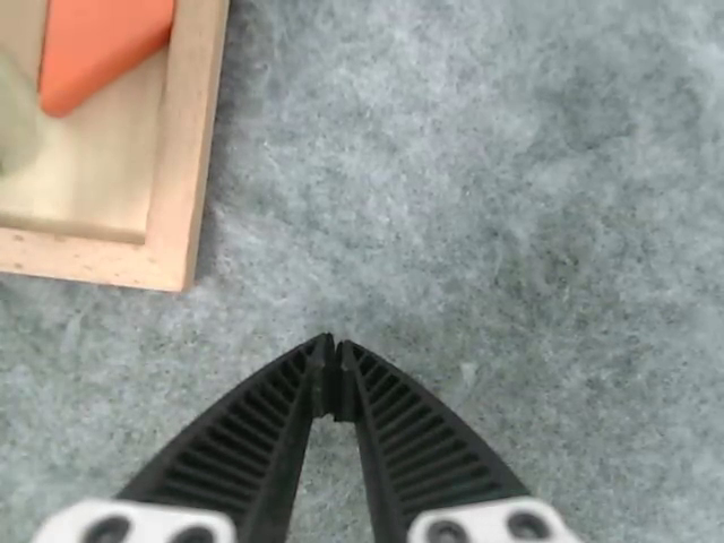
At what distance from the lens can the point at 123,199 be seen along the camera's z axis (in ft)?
0.40

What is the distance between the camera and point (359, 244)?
0.13 meters

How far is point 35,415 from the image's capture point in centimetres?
12.6

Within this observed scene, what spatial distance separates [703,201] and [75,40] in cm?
16.6

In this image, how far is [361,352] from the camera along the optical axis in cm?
12.0

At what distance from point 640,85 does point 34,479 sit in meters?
0.19

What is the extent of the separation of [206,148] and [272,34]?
34 millimetres

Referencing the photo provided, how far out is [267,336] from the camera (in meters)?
0.13

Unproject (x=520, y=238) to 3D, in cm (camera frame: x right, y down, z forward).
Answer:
(4.4, -0.7, 13.8)

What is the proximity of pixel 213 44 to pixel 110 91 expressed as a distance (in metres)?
0.03

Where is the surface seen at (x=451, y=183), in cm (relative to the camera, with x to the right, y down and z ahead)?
(2.5, -2.2, 13.6)

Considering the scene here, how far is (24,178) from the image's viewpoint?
122 mm

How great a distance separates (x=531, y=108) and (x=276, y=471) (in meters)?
0.11

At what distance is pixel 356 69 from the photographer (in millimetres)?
133

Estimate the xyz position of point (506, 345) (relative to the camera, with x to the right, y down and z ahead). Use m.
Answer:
(0.040, 0.022, 0.138)

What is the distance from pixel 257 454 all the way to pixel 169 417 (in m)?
0.05

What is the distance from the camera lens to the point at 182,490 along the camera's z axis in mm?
80

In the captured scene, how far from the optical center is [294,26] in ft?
0.43

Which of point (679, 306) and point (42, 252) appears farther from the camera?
point (679, 306)

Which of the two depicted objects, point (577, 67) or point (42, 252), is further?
point (577, 67)
